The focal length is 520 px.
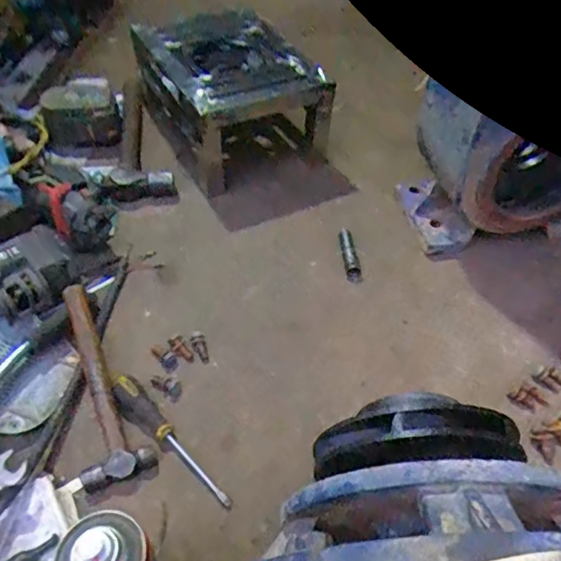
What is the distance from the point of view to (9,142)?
69.9 cm

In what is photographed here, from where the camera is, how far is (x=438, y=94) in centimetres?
69.2

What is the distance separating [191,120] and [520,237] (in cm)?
52.7

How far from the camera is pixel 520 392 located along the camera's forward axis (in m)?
0.633

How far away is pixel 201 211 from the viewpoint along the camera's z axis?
801 mm

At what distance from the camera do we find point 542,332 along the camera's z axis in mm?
693

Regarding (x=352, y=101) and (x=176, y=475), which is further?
(x=352, y=101)

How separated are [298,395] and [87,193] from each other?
0.401 m

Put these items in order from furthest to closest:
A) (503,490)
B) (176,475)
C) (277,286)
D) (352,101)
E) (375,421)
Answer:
(352,101), (277,286), (176,475), (375,421), (503,490)

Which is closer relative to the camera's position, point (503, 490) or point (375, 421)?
point (503, 490)

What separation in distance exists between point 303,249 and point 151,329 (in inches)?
9.91

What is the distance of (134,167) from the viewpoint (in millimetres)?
871

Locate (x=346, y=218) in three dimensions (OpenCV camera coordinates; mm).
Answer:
(103, -96, 810)

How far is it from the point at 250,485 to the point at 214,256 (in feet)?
1.118

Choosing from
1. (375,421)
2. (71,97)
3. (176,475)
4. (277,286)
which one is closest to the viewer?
(375,421)

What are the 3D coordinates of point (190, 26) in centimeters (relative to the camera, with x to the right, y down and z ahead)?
(-15.1, -42.7, 88.0)

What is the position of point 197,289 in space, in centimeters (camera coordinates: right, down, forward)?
(-11.5, 1.3, 73.2)

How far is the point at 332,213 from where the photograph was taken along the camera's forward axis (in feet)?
2.688

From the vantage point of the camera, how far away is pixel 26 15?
919 millimetres

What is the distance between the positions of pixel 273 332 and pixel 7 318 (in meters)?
0.326

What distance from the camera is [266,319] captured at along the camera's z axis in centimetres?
71.0

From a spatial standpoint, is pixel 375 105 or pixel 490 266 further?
pixel 375 105

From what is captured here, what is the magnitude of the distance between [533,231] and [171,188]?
22.22 inches
